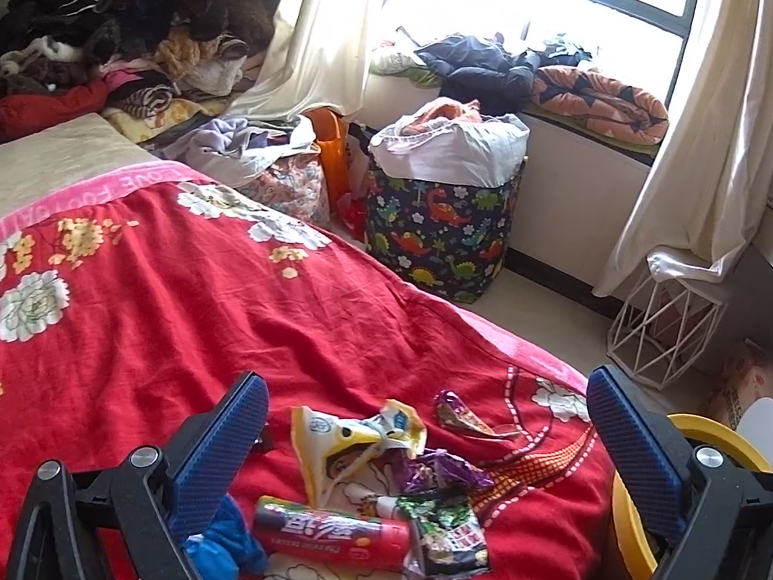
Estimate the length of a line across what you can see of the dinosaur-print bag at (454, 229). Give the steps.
Physical span: about 50.0 cm
Edges: (366, 228), (509, 230)
Span in the image = sqrt((509 - 366)^2 + (230 - 228)^2) = 143 px
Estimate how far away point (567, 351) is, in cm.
127.3
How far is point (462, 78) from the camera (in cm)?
138.8
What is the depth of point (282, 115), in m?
1.403
